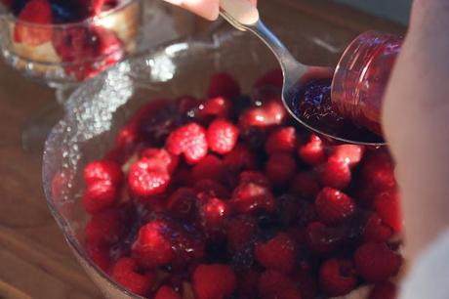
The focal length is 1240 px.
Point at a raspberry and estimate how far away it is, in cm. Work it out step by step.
Pixel: (377, 262)
Opposite edges: (354, 258), (399, 266)
Apparent size = √((399 - 354)² + (266 - 258)²) = 46 px
Physical size ≈ 2.1 cm
Distance = focal length × physical size / apparent size = 1240 × 2.1 / 46 = 56.6 cm
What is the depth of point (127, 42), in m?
0.72
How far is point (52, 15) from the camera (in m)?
0.68
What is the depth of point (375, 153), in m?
0.63
